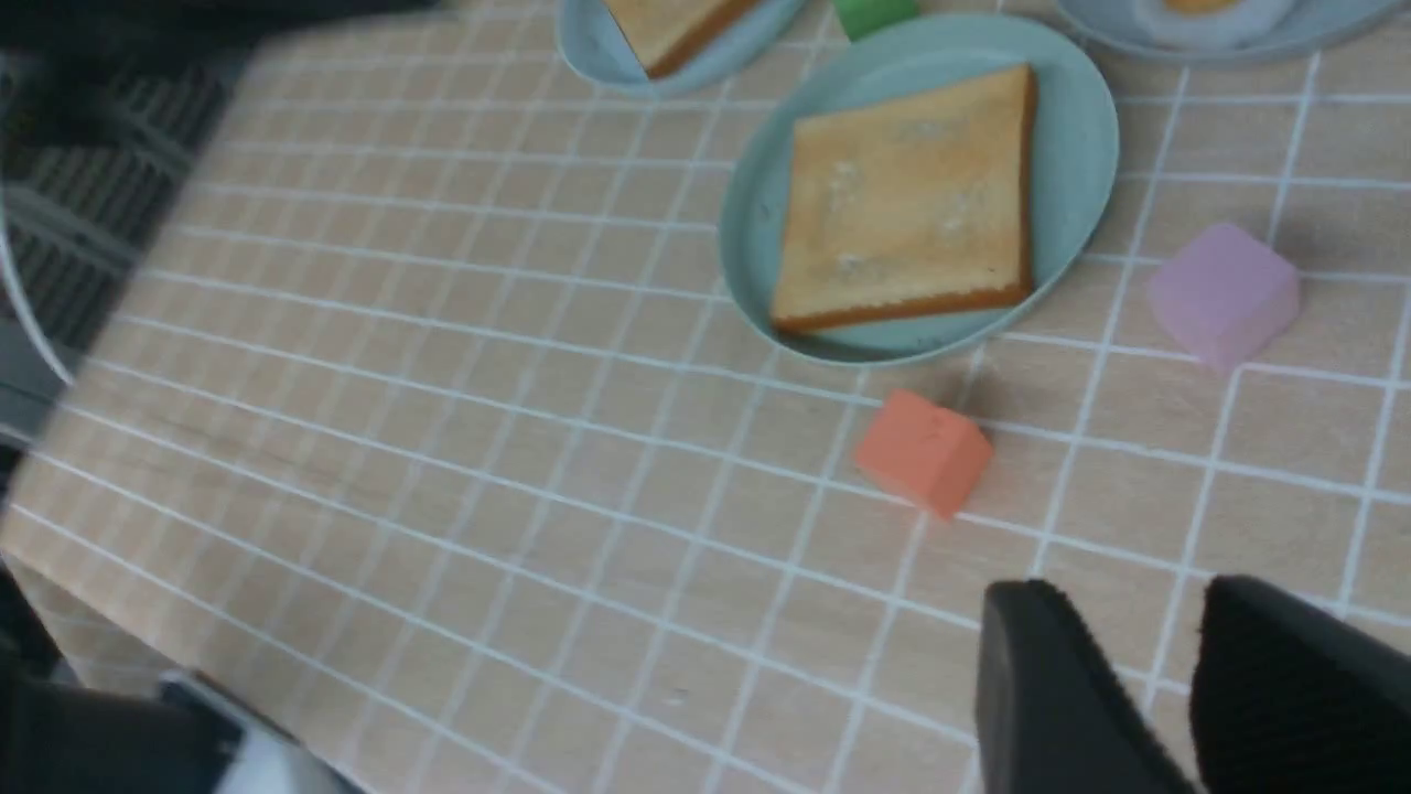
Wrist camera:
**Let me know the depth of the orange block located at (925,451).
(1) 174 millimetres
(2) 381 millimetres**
(2)

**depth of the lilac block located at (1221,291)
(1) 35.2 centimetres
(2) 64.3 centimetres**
(1)

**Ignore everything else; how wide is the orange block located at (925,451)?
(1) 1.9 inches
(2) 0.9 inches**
(1)

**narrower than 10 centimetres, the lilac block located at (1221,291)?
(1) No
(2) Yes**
(2)

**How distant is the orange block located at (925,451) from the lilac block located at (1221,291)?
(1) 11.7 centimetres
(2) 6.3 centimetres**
(1)

